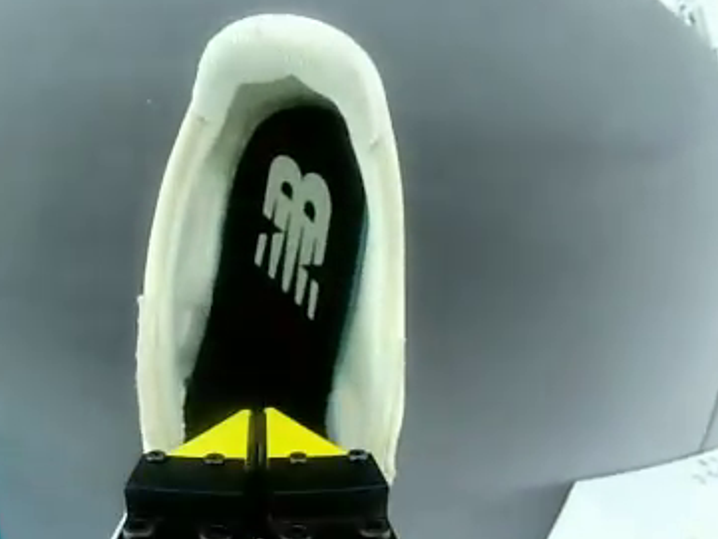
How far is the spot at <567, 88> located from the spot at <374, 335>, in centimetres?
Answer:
About 21.2 cm
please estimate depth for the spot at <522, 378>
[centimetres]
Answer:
About 22.8 cm
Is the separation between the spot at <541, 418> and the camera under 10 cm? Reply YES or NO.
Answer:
NO
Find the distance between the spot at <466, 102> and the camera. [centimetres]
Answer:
About 21.2 cm
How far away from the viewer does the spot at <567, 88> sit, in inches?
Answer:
About 8.8 in
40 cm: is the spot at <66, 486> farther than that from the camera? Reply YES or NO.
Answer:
NO
